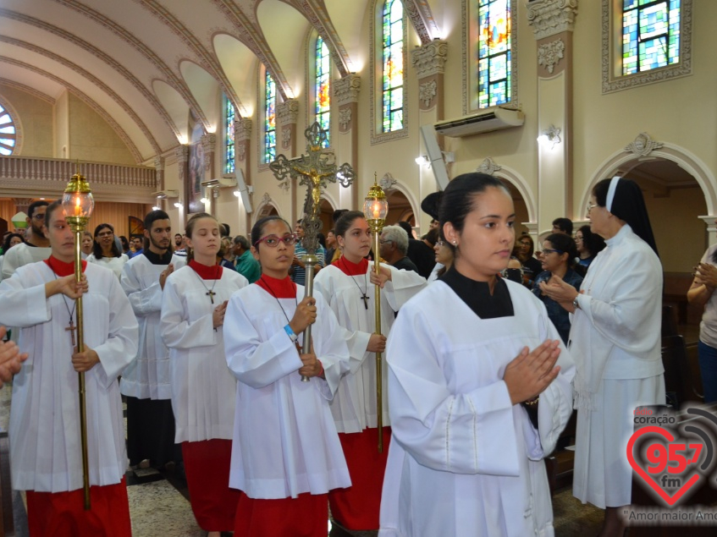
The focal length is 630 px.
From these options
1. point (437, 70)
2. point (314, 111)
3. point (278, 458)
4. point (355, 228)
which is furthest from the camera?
point (314, 111)

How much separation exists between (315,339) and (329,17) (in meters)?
13.0

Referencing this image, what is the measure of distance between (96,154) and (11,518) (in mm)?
25674

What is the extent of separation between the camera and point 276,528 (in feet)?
9.96

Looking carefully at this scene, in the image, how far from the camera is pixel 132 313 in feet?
11.4

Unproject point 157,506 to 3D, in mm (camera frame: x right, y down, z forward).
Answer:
(-1352, 1602, 4233)

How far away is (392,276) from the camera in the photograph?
14.4ft

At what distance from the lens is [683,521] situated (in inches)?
114

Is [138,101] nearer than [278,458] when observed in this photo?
No

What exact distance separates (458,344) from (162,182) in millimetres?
24811

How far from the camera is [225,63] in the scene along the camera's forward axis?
19196 mm

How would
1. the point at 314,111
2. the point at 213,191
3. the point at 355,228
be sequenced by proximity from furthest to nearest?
the point at 213,191, the point at 314,111, the point at 355,228

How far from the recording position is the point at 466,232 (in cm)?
208

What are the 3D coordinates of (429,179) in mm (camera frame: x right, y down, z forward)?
(1500, -1878, 13404)

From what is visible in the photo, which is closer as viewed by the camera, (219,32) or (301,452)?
(301,452)

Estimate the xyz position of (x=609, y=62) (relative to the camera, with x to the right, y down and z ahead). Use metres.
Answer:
(4.02, -3.30, 10.20)

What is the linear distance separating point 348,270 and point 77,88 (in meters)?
24.6

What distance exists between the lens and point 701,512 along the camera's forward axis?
2.92m

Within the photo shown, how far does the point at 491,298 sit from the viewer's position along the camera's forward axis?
6.96 ft

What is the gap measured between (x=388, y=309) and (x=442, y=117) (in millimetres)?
9422

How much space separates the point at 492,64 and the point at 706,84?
415 cm

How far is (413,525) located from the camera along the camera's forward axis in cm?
214

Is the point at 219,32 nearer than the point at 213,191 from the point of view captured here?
Yes
